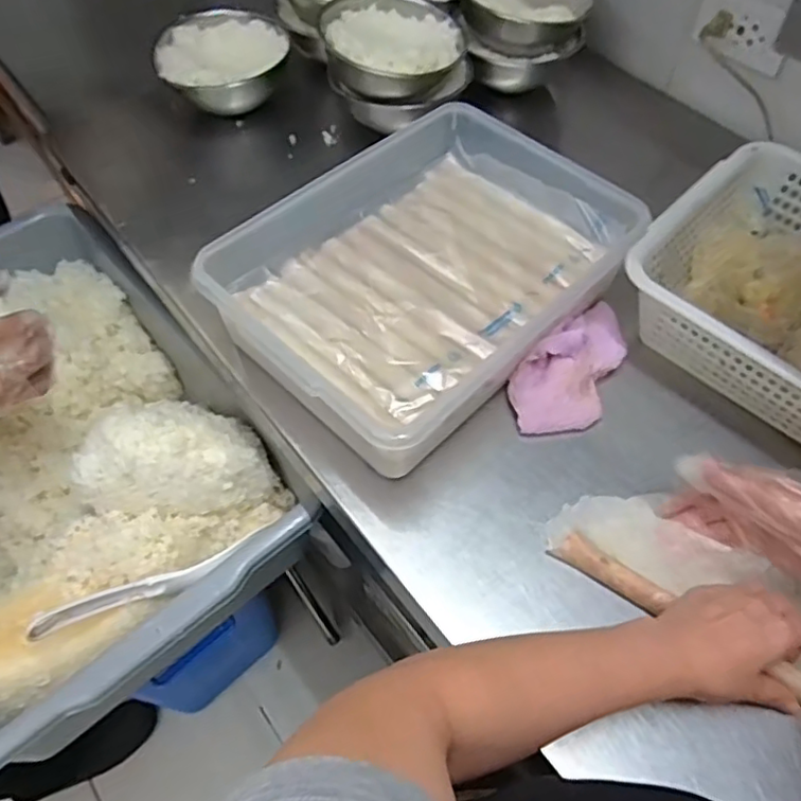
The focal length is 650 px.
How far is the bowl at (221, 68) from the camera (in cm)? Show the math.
Endpoints: (152, 51), (290, 51)
True span ≈ 17.2 cm
Span in the image = 290 - 152 = 138 px
Distance from the camera = focal length * true span / span in the image = 650 * 17.2 / 138 = 81.0 cm
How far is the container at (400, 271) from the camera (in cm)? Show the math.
Endpoints: (285, 391), (548, 148)
True span ≈ 34.1 cm
Span in the image = sqrt((548 - 285)^2 + (391 - 148)^2) = 358 px
Distance from the camera = focal length * true span / span in the image = 650 * 34.1 / 358 = 61.9 cm
